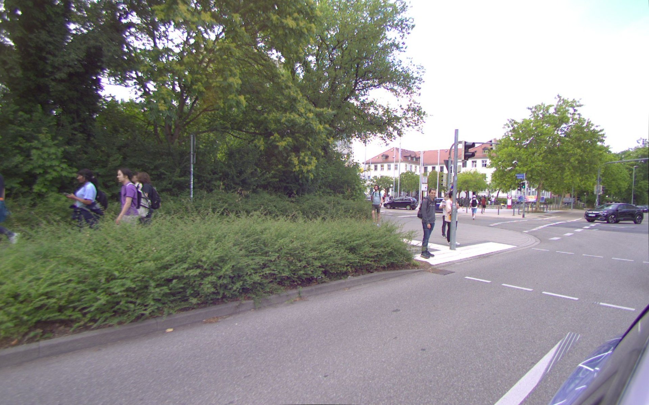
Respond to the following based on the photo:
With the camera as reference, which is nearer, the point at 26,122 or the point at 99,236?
the point at 99,236

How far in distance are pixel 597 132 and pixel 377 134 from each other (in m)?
25.0

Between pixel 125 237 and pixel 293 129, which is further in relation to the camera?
pixel 293 129

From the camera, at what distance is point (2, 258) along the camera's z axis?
126 inches

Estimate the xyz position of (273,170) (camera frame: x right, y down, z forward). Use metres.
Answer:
(-1.84, -1.06, 13.29)

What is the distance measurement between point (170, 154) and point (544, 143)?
36.7m

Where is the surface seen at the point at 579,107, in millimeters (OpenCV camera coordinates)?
(27333, -9201, 35317)

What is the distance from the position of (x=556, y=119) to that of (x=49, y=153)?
41.7 meters

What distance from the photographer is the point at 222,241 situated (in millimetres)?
4445

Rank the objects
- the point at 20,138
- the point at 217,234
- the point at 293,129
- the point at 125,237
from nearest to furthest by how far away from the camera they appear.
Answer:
the point at 125,237
the point at 217,234
the point at 20,138
the point at 293,129

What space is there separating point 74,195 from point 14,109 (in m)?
6.23

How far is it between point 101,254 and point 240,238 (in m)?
1.68

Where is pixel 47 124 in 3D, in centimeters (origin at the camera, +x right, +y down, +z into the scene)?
(-752, -197, 927)

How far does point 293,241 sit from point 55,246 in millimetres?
2985

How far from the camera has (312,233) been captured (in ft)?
19.8

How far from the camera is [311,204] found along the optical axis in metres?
13.7

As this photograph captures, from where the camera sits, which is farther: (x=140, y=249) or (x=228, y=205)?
(x=228, y=205)

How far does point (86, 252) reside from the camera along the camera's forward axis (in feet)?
12.3

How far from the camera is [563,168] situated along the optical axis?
127 ft

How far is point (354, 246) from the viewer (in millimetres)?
6334

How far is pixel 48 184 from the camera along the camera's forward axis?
353 inches

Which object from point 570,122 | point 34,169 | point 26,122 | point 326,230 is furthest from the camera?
point 570,122

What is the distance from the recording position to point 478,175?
5738 cm
